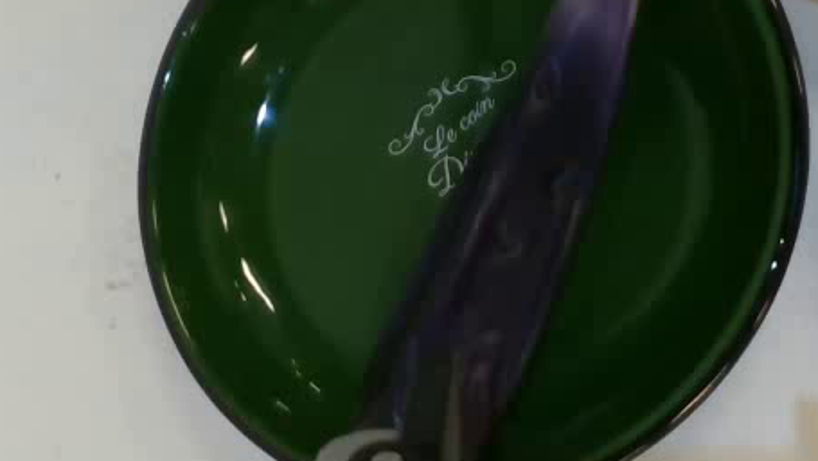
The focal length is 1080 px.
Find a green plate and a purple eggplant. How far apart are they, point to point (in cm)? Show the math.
Green plate: pixel (358, 36), depth ≈ 39.7 cm
Purple eggplant: pixel (453, 348), depth ≈ 31.3 cm
Offset in the image plane ≈ 10.8 cm
Depth offset = 39.7 - 31.3 = 8.4 cm
Straight-line distance = sqrt(offset in the image plane^2 + depth offset^2) = sqrt(10.8^2 + 8.4^2) = 13.7 cm
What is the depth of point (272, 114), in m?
0.401
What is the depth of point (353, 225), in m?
0.384
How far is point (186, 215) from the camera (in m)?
0.385
